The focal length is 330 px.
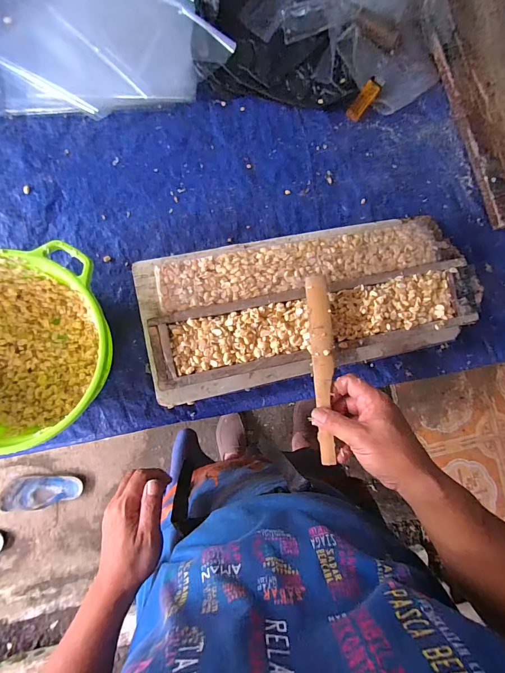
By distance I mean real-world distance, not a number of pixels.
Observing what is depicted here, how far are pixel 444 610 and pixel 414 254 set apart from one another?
37.7 cm

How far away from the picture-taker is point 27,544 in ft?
3.792

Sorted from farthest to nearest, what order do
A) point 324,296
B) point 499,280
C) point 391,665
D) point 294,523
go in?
point 499,280
point 324,296
point 294,523
point 391,665

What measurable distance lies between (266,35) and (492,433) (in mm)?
1542

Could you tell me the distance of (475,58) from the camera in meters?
0.531

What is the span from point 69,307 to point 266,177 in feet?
1.088

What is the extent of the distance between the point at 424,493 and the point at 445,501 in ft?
0.059

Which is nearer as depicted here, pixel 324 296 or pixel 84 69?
pixel 324 296

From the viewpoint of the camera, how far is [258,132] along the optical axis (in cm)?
49.6

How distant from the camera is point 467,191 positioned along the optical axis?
523 mm

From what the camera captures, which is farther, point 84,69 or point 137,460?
point 137,460

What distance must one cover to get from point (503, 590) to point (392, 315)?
0.287m

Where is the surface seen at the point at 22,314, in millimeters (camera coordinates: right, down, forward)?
(-290, -28, 412)

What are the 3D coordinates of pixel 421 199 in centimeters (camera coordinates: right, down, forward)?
(26.2, -21.3, 51.0)

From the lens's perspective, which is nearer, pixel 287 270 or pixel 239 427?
pixel 287 270

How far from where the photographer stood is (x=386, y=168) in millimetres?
514

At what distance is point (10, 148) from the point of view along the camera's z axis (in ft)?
1.461

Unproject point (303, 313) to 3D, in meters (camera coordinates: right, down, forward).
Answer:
(0.063, -0.028, 0.406)

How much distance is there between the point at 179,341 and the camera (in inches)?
15.24

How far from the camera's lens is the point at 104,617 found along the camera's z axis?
0.336m

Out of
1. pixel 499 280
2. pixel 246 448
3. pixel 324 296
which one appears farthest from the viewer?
pixel 246 448

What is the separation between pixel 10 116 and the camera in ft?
1.468

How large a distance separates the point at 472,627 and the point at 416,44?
749 millimetres
